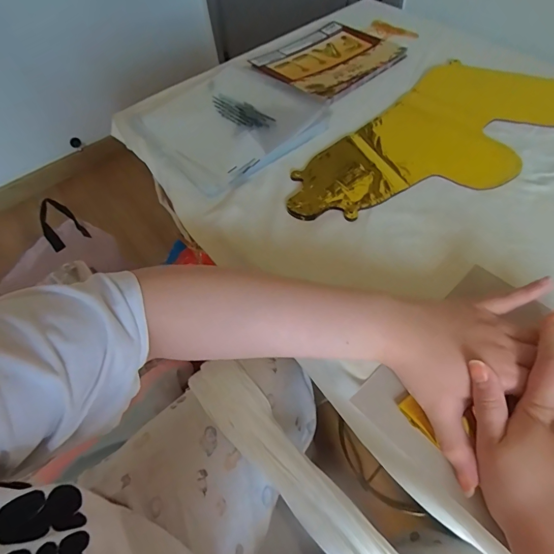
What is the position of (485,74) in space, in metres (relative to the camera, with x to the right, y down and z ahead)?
(0.312, -0.303, 0.565)

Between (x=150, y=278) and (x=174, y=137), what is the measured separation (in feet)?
0.98

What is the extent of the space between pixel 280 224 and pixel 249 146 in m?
0.15

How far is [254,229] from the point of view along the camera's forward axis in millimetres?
428

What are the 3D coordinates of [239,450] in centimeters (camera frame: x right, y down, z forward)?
(-4.9, 22.4, 48.8)

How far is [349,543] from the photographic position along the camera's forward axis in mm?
433

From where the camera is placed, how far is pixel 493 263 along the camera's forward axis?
0.38 metres

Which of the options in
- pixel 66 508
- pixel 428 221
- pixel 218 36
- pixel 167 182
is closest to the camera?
pixel 66 508

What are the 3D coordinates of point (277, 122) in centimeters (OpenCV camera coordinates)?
(0.1, -21.8, 53.1)

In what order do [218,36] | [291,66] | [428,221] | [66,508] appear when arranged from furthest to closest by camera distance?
[218,36]
[291,66]
[428,221]
[66,508]

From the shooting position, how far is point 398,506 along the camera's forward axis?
885mm

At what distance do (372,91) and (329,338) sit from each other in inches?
17.10

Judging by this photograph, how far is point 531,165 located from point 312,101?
0.970ft

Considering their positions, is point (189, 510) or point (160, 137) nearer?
point (189, 510)

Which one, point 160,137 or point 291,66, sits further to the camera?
point 291,66

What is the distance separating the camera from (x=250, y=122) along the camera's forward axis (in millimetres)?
536

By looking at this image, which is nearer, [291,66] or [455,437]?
[455,437]

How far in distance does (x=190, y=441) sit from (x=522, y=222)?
0.47m

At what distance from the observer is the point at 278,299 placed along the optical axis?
0.31 m

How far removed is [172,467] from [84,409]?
0.23 metres

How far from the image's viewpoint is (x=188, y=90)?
0.60 meters

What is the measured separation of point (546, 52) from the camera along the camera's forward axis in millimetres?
1007

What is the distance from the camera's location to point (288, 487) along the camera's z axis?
0.47 meters
